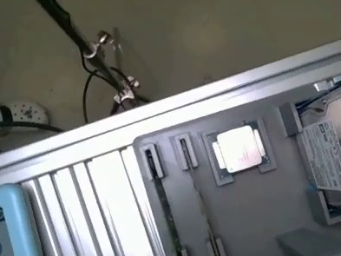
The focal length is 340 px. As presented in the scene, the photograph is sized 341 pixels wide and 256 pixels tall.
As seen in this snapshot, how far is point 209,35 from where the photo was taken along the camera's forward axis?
4.182 feet

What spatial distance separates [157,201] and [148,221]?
26 millimetres

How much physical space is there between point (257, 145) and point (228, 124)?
0.04 metres

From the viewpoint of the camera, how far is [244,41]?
1.26 metres

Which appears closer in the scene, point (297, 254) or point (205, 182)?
point (297, 254)

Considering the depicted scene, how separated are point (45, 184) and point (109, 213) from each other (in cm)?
7.6

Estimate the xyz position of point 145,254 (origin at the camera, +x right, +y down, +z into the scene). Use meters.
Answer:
(-0.027, 0.136, 0.357)

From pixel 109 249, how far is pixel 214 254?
11.4 centimetres

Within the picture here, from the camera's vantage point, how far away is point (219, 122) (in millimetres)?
362

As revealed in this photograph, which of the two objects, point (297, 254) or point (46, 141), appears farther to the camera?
point (46, 141)

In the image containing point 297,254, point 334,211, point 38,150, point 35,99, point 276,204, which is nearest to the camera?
point 297,254

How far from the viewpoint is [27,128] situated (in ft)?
4.13

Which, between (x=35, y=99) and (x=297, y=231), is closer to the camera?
(x=297, y=231)

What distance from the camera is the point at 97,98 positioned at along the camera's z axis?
4.148ft

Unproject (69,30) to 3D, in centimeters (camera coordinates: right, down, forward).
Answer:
(-13.2, -12.7, 46.8)

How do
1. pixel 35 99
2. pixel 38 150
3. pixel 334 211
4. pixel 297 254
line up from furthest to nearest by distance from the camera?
pixel 35 99, pixel 38 150, pixel 334 211, pixel 297 254

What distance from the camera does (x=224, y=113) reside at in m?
0.37

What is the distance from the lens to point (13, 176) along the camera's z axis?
37.4 centimetres

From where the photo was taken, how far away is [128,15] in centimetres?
130.9

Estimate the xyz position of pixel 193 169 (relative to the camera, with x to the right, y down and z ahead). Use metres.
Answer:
(0.025, 0.044, 0.357)

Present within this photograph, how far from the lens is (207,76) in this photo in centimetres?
124.6

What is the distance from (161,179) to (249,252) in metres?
0.12

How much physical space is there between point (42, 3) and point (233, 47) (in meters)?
0.95
